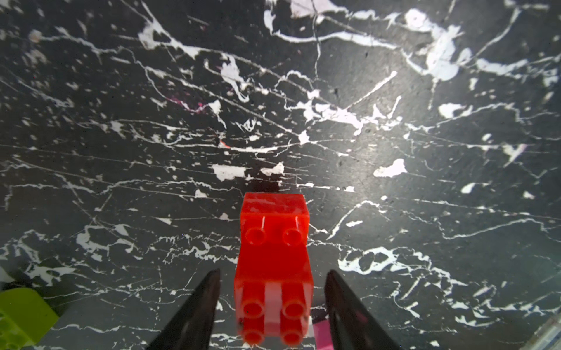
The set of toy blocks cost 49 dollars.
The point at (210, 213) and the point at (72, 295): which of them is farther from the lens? the point at (72, 295)
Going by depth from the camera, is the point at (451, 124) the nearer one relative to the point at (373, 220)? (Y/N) Y
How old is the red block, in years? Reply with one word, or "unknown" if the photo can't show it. Unknown
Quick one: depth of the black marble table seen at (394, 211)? 5.3 inches
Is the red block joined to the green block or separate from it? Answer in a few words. Separate from it
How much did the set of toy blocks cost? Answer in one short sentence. The set of toy blocks cost 49 dollars.
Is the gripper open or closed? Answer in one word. Open
